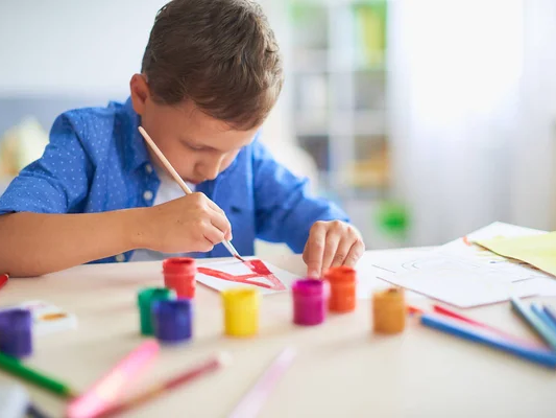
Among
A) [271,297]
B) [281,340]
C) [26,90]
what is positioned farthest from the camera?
[26,90]

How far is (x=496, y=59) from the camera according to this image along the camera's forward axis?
2.61 m

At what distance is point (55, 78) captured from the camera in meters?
2.62

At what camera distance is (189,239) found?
80 centimetres

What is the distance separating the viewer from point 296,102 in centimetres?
299

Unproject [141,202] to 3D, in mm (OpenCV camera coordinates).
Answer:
(-249, -12, 1121)

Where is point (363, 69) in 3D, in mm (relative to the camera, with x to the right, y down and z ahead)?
(409, -666, 2945)

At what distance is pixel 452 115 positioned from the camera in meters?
2.74

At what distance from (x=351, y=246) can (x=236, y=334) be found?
13.9 inches

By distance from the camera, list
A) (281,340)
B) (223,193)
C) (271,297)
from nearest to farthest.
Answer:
(281,340), (271,297), (223,193)

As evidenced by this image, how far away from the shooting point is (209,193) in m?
1.17

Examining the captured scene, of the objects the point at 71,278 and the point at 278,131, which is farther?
the point at 278,131

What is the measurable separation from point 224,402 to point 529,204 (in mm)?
2299

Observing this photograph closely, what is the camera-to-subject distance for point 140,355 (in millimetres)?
498

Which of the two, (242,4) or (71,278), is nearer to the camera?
(71,278)

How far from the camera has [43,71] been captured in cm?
261

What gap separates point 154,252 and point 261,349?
0.60m

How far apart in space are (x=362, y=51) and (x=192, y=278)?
241 centimetres

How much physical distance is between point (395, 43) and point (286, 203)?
1.81m

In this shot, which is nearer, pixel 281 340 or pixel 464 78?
pixel 281 340

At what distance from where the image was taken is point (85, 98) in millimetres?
2645

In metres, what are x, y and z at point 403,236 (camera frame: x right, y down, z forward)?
(0.59, 0.13, 2.90)

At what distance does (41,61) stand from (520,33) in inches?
78.4
